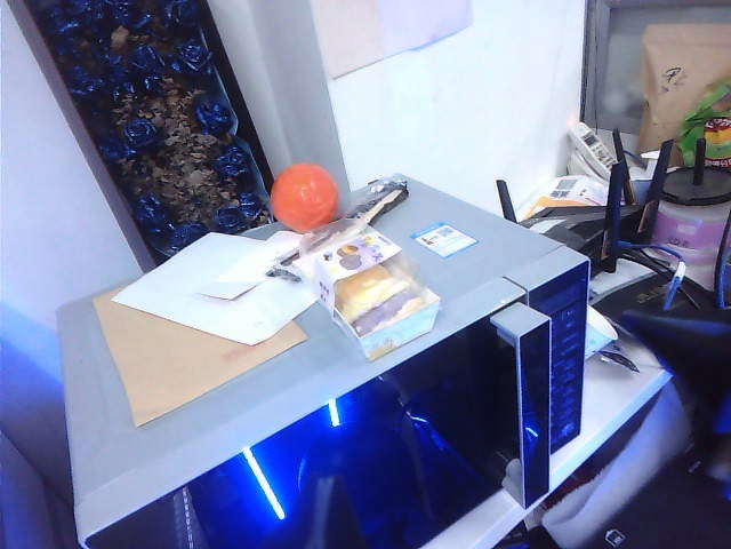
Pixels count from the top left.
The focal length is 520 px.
### Would you say the surface at (x=613, y=281) or the brown envelope at (x=184, y=356) is farther from the camera?
surface at (x=613, y=281)

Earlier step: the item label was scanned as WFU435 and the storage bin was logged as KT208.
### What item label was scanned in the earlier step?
The item label was scanned as WFU435.

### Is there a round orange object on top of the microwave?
Yes, a round orange object sits near the back of the microwave's top.

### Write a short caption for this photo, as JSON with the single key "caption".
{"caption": "Packaged food, papers and an orange ball on top of a microwave"}

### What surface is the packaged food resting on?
The top of a grey microwave

